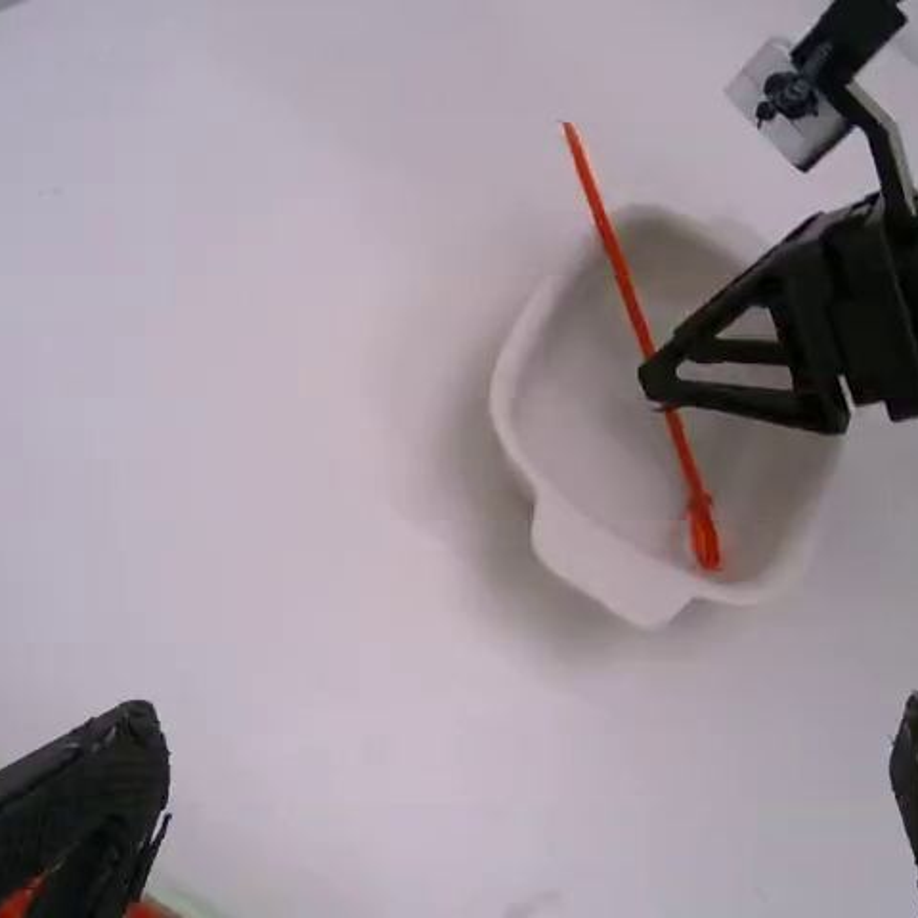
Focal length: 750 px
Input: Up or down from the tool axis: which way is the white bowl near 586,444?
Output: Down
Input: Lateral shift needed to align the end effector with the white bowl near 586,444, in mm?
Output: Right 25 mm
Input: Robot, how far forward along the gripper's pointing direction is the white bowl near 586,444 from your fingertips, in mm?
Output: 230 mm
